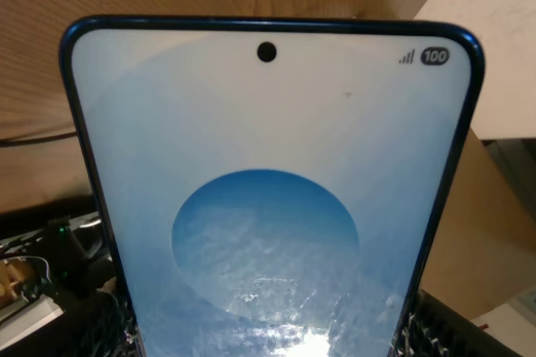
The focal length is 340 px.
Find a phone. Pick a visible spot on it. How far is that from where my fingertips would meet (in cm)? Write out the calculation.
Where the fingertips would meet: pixel (266, 303), depth: about 9.5 cm
Phone: pixel (272, 128), depth: about 6.9 cm
Forward = object depth - fingertip depth = 6.9 - 9.5 = -2.6 cm
Right of the fingertips: about 0.2 cm
Down from the fingertips: about -4.5 cm
Distance = sqrt(forward^2 + right^2 + down^2) = sqrt((-2.6)^2 + 0.2^2 + (-4.5)^2) = 5.2 cm
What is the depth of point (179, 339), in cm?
9.8
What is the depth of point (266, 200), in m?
0.076
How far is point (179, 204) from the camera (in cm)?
7.7
